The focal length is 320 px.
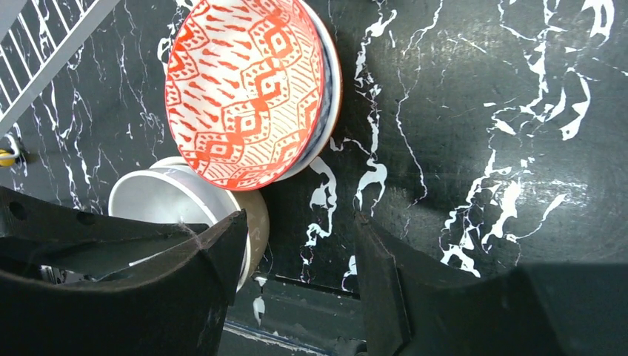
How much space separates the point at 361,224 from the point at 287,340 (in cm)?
23.1

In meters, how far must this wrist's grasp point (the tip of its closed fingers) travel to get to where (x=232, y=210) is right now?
0.077

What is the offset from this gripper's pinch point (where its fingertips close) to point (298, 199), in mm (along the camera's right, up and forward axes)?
(-5, 2, 118)

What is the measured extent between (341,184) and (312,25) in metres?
0.122

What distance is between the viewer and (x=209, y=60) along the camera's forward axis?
0.220 m

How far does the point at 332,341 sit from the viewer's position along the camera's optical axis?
0.287 m

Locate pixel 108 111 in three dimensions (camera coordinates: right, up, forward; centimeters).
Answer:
(-22.2, 7.5, 34.3)

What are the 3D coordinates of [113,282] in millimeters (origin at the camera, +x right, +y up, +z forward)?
(-41, -21, 65)

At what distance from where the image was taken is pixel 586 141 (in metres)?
0.179

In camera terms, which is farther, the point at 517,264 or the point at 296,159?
the point at 517,264

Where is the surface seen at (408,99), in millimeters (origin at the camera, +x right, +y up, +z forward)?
(63, 54, 214)

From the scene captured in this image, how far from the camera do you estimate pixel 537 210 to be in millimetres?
196

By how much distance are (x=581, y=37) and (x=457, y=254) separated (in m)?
0.145

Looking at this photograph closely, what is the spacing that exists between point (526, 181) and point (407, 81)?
0.315 feet

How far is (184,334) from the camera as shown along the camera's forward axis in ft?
0.254

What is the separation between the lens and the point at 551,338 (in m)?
0.031

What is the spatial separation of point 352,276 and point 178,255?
192 millimetres

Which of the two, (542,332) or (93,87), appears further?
(93,87)

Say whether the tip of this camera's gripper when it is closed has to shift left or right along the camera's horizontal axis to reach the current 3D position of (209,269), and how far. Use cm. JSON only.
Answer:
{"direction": "left", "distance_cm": 2.3}

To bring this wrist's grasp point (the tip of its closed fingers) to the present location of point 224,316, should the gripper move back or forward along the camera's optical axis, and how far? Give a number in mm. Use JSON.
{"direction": "back", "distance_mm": 37}

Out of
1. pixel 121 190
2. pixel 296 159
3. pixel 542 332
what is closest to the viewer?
pixel 542 332

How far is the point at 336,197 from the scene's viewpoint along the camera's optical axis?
252 mm

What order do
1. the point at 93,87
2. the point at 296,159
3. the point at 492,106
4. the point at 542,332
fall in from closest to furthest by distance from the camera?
1. the point at 542,332
2. the point at 296,159
3. the point at 492,106
4. the point at 93,87

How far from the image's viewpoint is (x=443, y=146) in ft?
0.694

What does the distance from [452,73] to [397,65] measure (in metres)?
0.035

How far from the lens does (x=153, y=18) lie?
0.289 metres

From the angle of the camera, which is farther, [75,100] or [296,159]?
[75,100]
